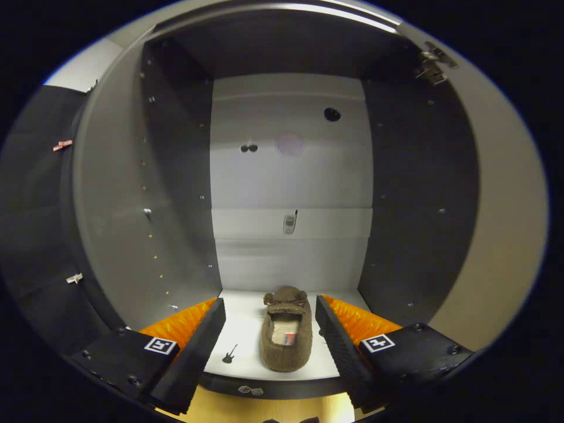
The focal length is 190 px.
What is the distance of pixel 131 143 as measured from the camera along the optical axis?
0.484 feet

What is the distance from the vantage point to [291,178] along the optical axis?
38.5 cm

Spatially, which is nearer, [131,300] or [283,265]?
[131,300]

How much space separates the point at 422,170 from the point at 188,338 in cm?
31.4

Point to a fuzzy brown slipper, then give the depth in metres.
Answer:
(286,338), 0.262 metres

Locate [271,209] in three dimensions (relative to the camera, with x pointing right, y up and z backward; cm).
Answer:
(-2.1, 0.5, -39.5)

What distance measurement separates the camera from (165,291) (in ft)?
0.667

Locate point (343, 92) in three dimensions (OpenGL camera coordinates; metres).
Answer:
(0.144, 0.313, -0.344)

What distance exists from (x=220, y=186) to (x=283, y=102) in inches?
9.93

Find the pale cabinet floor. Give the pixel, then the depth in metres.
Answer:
(243, 320), 0.318 metres

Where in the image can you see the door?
(502, 235)

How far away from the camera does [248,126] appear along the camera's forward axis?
1.204ft

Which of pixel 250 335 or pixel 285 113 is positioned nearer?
pixel 250 335

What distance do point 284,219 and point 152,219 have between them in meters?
0.258

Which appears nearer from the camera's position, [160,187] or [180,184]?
[160,187]

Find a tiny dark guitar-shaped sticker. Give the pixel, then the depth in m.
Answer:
(228, 355), 0.218 m

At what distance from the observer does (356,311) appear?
0.104m

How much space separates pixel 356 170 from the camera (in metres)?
0.376

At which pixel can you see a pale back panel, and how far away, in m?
[291,176], 0.384 m

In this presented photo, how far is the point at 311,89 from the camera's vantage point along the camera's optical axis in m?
0.346

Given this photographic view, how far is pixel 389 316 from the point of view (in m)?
0.249

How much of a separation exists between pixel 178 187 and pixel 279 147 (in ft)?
0.713
